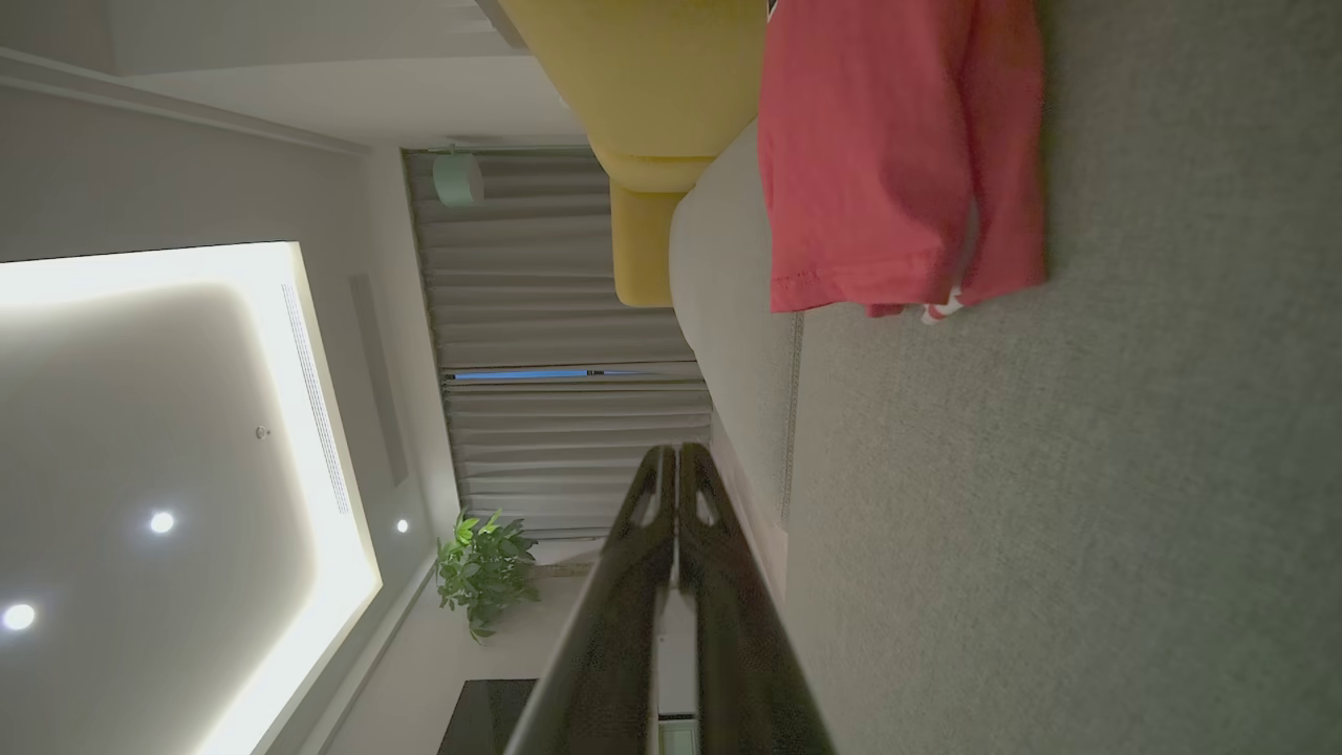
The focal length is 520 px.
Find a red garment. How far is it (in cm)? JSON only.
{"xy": [902, 95], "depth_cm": 15.3}
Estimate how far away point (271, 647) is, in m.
2.655
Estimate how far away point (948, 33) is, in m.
0.139
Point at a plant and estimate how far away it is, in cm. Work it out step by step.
Position in the image: (486, 559)
Opposite edges: (440, 604), (527, 538)
Size in the image = sqrt((527 - 440)^2 + (604 - 538)^2) = 109 px
True size: about 71.1 cm
Depth = focal length * true size / size in the image = 520 * 71.1 / 109 = 339.2 cm
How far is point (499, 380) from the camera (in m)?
3.852
